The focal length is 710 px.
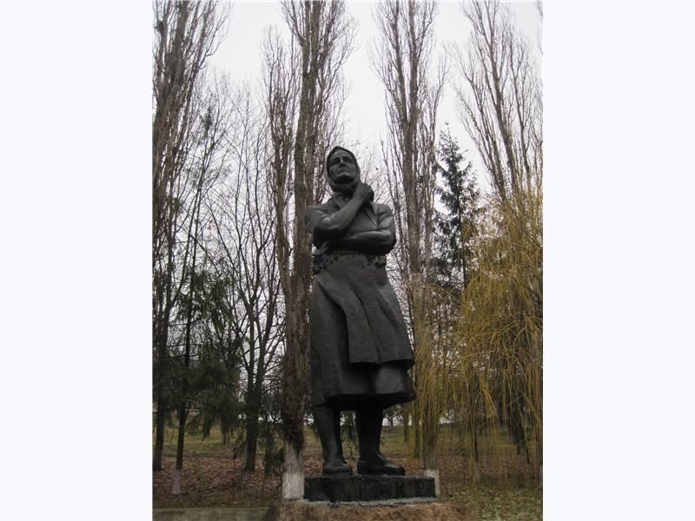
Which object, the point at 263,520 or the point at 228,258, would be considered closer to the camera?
the point at 263,520

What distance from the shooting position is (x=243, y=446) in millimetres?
12195

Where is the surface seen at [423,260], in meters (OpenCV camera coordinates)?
(1.36, 0.01, 12.74)

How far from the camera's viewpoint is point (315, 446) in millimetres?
13203

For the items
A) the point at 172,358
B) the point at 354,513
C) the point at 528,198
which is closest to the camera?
the point at 354,513

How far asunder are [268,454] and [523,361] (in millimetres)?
4767

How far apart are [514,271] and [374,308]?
5692 mm

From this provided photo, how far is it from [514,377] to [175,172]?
666cm

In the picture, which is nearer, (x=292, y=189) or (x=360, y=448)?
(x=360, y=448)

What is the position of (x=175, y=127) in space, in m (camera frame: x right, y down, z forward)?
(-2.97, -2.31, 12.34)

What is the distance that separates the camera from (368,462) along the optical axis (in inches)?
176

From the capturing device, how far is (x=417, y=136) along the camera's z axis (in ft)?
42.9

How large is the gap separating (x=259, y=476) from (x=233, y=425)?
1.15m

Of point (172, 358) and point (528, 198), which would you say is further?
point (172, 358)

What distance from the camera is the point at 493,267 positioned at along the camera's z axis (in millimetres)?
10031

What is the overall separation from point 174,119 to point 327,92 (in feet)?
8.81

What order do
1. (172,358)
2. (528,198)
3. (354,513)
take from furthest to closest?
(172,358)
(528,198)
(354,513)

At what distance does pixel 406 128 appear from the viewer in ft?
42.9

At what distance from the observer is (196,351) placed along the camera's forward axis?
1221 centimetres

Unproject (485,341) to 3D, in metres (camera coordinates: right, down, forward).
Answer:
(1.88, 1.11, 9.72)

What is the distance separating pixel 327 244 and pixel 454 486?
8.85 m

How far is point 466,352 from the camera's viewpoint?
9.84m

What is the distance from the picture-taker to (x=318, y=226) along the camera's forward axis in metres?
4.57
